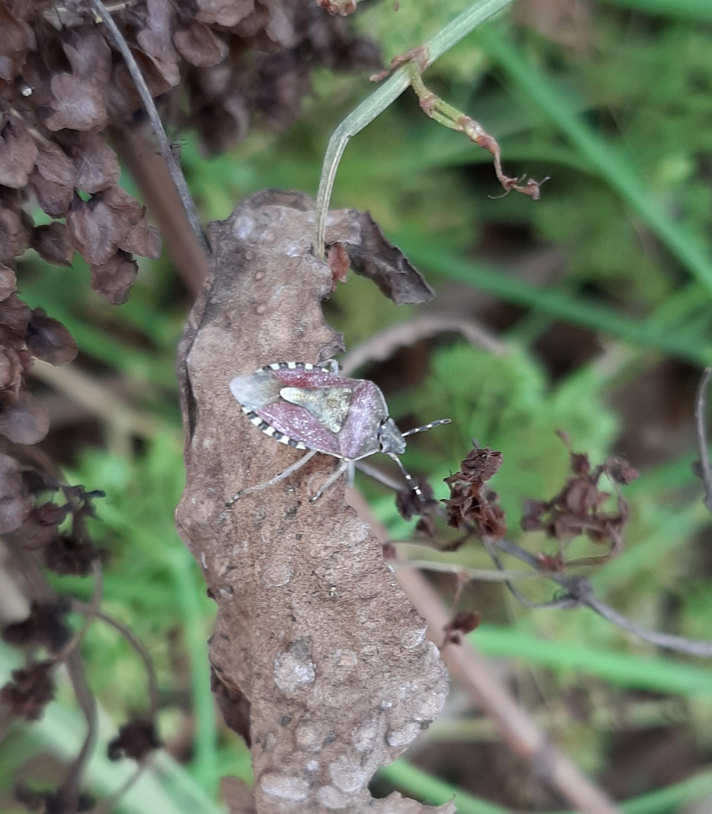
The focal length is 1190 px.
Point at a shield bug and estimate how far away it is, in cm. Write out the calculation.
Position in the image: (320, 417)
Opposite edges: (231, 388), (447, 422)
Size in the image = √((447 − 231)² + (422 − 388)²) = 219 px
Real size ≈ 1.4 cm
Depth = focal length × real size ÷ size in the image = 1190 × 1.4 ÷ 219 = 7.6 cm
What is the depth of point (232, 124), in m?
0.087
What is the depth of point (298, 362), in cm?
7.3
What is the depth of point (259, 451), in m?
0.072
